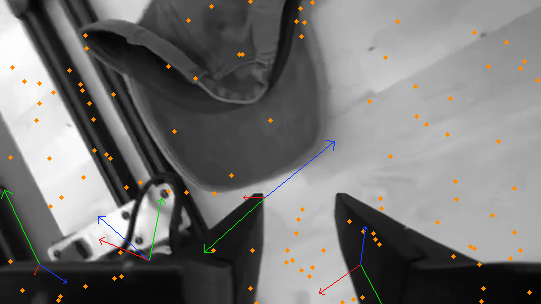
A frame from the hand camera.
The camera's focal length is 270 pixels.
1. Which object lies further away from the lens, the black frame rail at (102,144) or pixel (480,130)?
the black frame rail at (102,144)
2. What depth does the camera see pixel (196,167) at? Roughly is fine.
about 23 cm
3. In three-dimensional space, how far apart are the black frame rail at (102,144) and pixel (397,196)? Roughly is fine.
about 30 cm
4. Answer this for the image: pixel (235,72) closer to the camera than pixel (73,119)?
yep
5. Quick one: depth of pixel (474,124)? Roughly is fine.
about 22 cm
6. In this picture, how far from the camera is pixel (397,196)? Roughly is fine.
about 24 cm
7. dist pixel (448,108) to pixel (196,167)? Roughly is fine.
about 22 cm
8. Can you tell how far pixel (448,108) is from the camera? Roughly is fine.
about 22 cm
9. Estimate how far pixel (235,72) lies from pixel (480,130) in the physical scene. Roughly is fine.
about 21 cm
